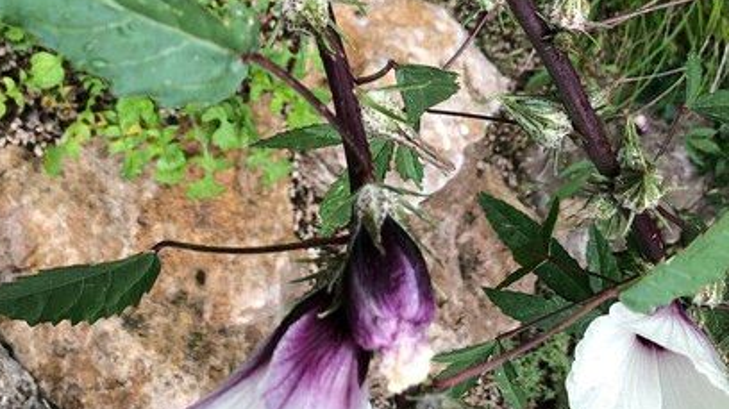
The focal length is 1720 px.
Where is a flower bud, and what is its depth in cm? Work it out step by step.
Pixel: (390, 304)
Edges: (383, 222), (404, 390)
Span in the image = √((404 - 383)² + (390 - 222)²) = 169 px
Physical span ≈ 4.1 cm
Distance = focal length × physical span / span in the image = 1720 × 4.1 / 169 = 41.7 cm
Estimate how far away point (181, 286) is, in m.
1.005
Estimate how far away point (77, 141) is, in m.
1.008
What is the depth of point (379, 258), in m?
0.425
